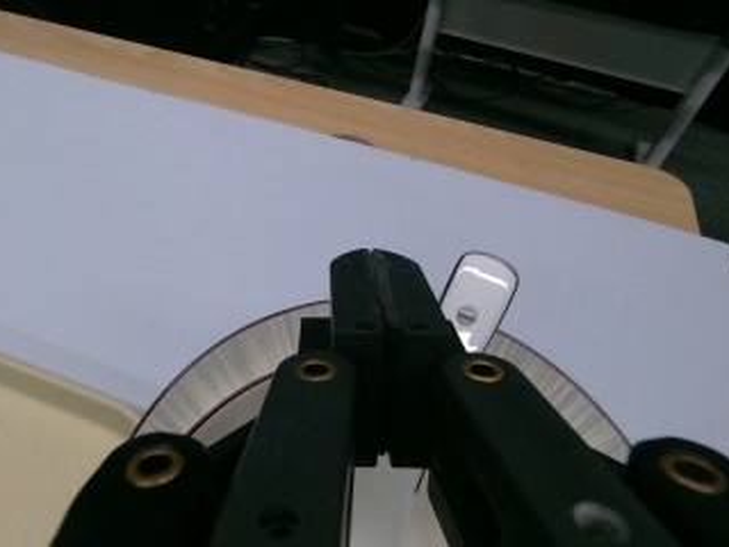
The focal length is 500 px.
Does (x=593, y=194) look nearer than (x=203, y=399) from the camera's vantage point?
No

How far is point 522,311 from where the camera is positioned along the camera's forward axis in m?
0.262

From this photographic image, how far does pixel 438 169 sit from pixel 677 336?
0.539 ft

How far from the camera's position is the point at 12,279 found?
0.233 m

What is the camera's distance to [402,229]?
0.956ft

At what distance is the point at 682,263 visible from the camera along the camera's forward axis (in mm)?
300

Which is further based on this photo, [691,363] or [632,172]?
[632,172]

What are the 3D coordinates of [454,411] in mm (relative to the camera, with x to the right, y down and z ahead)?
(12, 19, 69)

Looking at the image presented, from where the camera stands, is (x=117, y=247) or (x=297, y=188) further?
(x=297, y=188)

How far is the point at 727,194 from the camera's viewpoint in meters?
1.501

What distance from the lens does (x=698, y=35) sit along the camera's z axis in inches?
50.88

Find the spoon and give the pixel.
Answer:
(477, 299)

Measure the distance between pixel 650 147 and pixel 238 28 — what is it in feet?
4.458

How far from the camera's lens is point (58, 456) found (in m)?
0.180

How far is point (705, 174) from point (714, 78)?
343 millimetres

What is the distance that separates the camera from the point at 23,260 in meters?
0.241

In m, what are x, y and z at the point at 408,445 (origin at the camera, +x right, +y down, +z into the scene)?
(0.007, 0.028, 0.083)

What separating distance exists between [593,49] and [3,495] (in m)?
1.589
